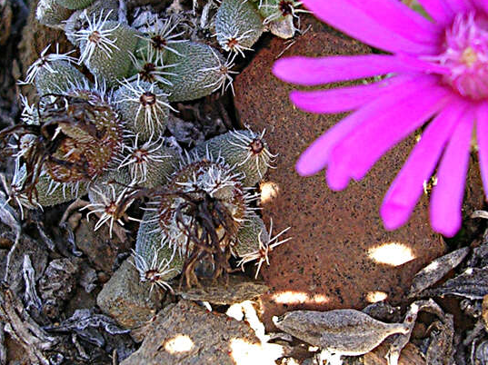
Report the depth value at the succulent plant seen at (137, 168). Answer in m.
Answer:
~0.124 meters
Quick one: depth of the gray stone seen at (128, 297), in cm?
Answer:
~13.0 centimeters
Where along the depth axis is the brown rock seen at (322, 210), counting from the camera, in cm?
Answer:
~13.3 centimeters
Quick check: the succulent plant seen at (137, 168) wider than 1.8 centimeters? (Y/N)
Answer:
Y
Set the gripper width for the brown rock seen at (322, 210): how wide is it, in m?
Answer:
~0.021 meters
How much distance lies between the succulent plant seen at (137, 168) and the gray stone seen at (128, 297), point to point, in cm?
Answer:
~1.8 centimeters
